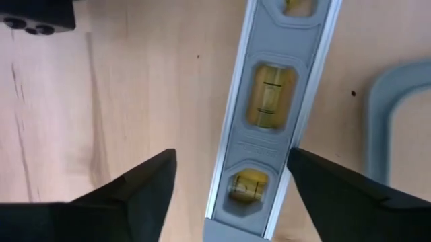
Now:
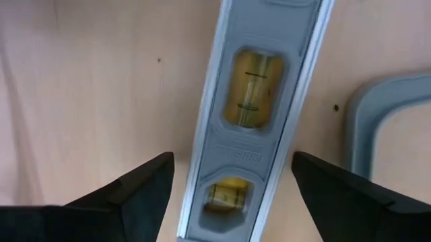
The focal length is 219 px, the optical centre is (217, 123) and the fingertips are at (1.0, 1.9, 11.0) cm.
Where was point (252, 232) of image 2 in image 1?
[268, 219]
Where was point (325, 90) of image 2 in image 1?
[341, 78]
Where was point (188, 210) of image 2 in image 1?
[215, 196]
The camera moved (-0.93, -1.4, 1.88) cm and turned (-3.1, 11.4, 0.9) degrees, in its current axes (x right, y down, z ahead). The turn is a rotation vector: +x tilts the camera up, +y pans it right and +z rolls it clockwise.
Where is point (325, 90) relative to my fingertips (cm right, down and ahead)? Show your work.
Same point in image 1: (341, 78)
Lens distortion: small
Corrected for the turn = (341, 78) rotated by (3.1, -11.4, -0.9) degrees = (289, 68)
Shift in x = 289 - 325 = -36 px
Pixels from centre = 289 - 217 = 72 px
Depth = (focal length · move right - pixels from centre · move ahead) / shift = (219 · (-0.93) - 72 · 1.88) / (-36) = (-203.67 - 135.36) / (-36) = -339.03 / (-36) = 9.4 cm
Right of the camera = (x - centre x) · depth / focal length = (325 - 217) · 9.4 / 219 = 4.6 cm
Down from the camera = (y - centre y) · depth / focal length = (90 - 123) · 9.4 / 219 = -1.4 cm
Offset = (right, down, depth) - fingertips = (4.6, -1.4, 9.4) - (1.0, 1.9, 11.0) = (3.6, -3.3, -1.6) cm
Between the fingers? no
